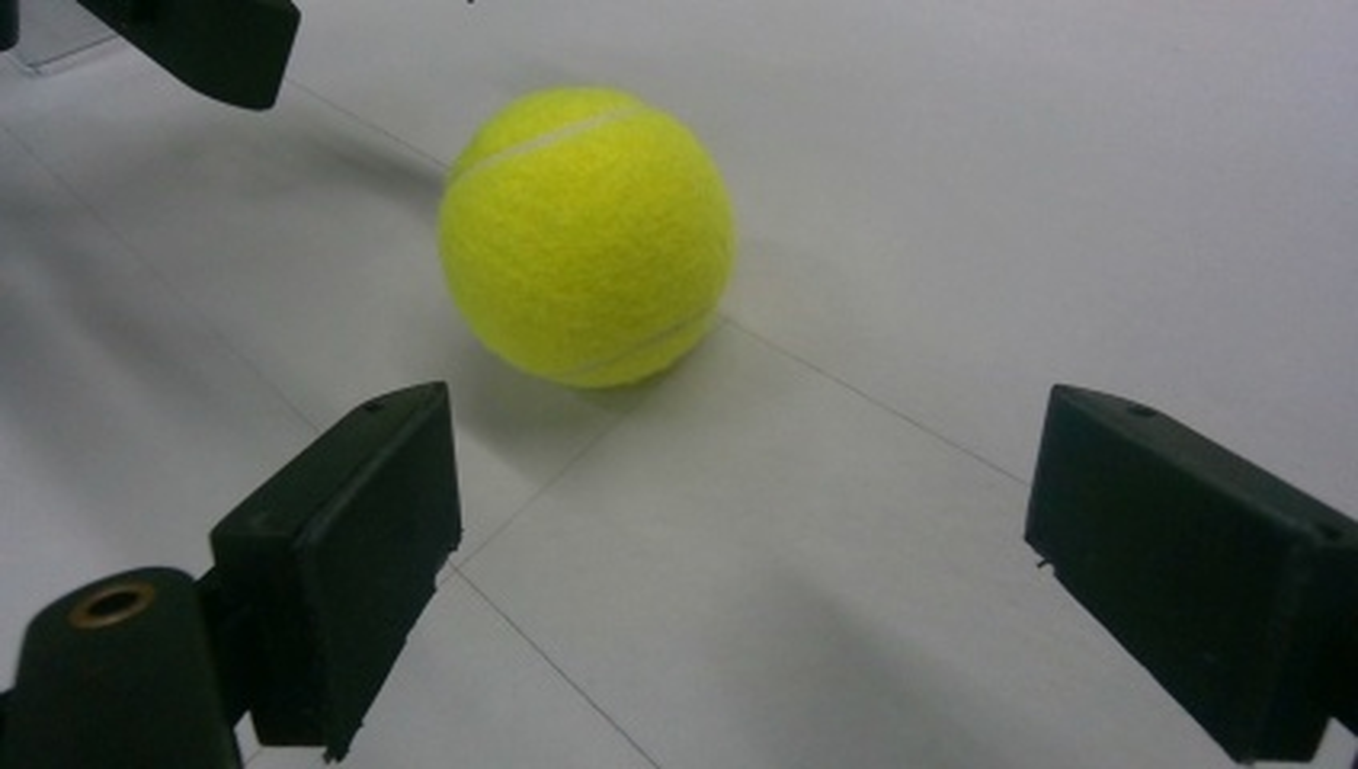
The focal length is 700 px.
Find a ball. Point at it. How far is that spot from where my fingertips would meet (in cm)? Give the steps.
Where the fingertips would meet: pixel (732, 424), depth ≈ 11.2 cm
Ball: pixel (587, 235), depth ≈ 13.1 cm
Forward = object depth - fingertip depth = 13.1 - 11.2 = 1.9 cm
Right of the fingertips ≈ -2.6 cm
Down from the fingertips ≈ -3.4 cm
Straight-line distance = √(forward² + right² + down²) = √(1.9² + (-2.6)² + (-3.4)²) = 4.7 cm
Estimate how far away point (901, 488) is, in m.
0.154
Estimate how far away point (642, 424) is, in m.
0.170
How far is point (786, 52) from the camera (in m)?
0.282
